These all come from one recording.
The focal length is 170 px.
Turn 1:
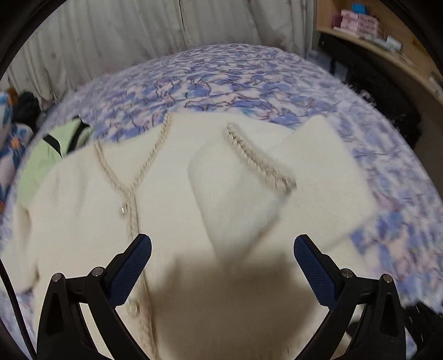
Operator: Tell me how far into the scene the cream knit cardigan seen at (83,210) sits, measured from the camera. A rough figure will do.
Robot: The camera depth at the cream knit cardigan seen at (83,210) is 189mm.
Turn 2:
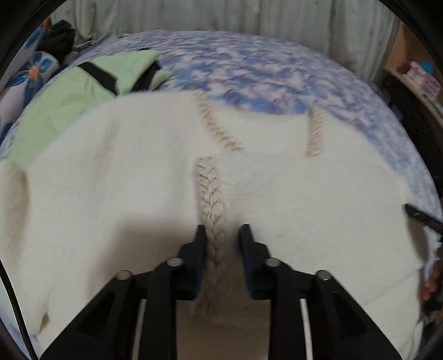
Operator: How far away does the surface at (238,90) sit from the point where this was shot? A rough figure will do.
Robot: Seen from the camera, the surface at (238,90) lies at a depth of 227mm.
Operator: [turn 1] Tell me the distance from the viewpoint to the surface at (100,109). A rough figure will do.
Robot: The distance from the camera to the surface at (100,109) comes out to 390mm.
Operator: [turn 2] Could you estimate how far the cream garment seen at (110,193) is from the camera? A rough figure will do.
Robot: The distance from the camera to the cream garment seen at (110,193) comes out to 108mm.
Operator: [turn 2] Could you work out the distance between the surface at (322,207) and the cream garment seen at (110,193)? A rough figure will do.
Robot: The distance from the surface at (322,207) to the cream garment seen at (110,193) is 169mm.
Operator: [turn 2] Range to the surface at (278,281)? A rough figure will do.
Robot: From where the picture was taken, the surface at (278,281) is about 61mm away.
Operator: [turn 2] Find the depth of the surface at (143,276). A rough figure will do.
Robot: The surface at (143,276) lies at roughly 68mm from the camera.
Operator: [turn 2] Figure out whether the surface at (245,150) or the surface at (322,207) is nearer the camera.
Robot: Of the surface at (322,207) and the surface at (245,150), the lower depth value goes to the surface at (322,207).
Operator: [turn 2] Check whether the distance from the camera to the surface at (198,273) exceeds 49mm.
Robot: yes
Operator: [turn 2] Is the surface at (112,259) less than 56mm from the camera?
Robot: no
